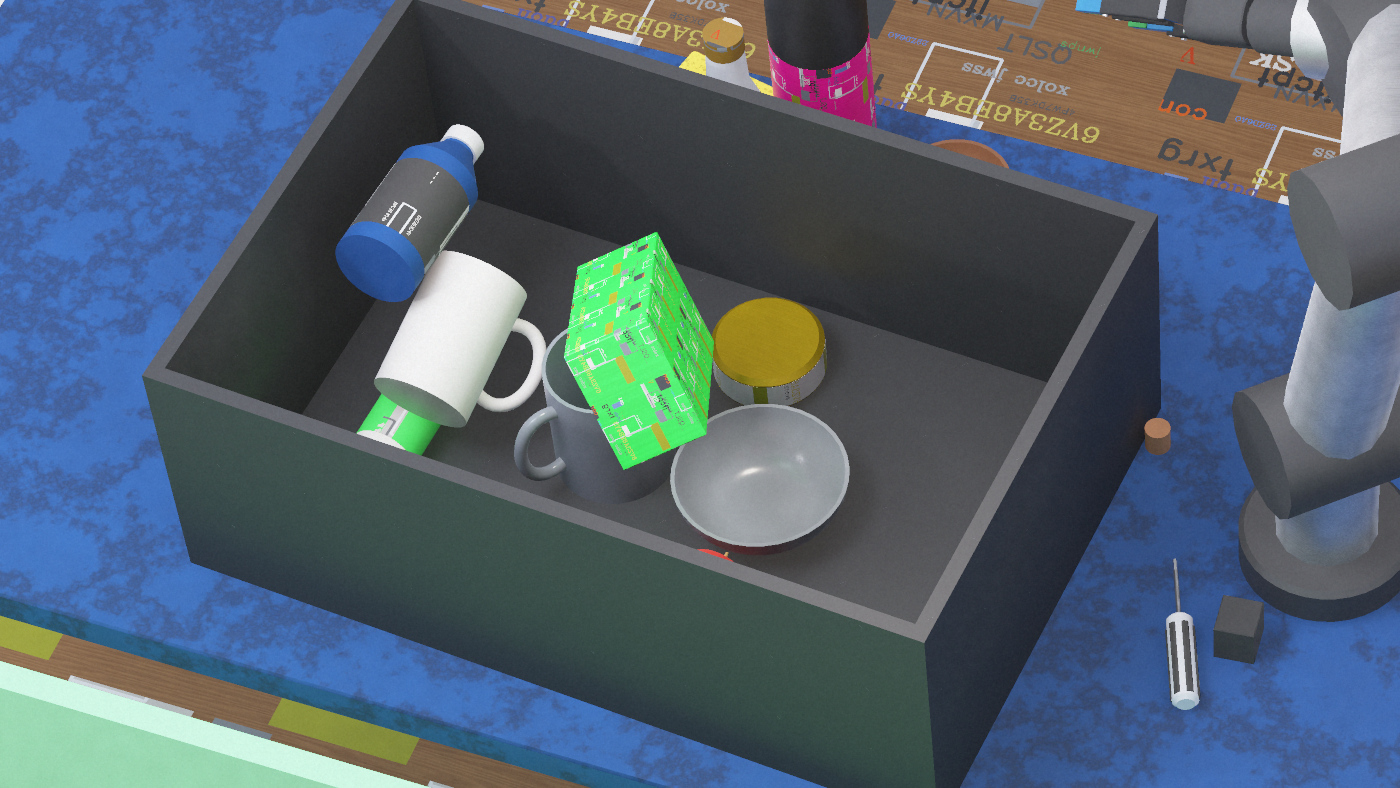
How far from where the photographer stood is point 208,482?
12.248 ft

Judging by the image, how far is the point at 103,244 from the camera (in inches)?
158.73

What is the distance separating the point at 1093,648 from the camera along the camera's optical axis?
3.722 metres

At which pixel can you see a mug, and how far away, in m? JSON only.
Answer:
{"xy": [457, 342], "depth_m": 3.784}

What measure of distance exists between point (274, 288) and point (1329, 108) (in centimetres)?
160.2

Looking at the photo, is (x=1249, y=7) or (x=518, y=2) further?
(x=518, y=2)

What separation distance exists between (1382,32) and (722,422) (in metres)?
0.588

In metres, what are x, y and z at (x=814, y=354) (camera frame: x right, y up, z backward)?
(0.084, 0.029, -3.860)

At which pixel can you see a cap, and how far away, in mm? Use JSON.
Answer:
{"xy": [1157, 436], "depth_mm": 3810}

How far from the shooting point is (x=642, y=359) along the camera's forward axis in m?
3.589

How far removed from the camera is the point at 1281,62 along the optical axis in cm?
513.2

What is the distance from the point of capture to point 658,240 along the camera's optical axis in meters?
3.725

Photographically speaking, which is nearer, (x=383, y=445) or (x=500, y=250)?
(x=383, y=445)

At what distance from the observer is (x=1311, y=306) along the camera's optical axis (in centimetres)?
346.0

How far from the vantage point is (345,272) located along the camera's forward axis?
3802mm

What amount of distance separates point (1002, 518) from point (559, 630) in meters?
0.336

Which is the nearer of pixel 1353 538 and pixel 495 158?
pixel 1353 538

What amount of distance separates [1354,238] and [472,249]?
916 mm

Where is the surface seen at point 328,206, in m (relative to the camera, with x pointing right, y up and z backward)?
(-0.272, 0.137, -3.838)
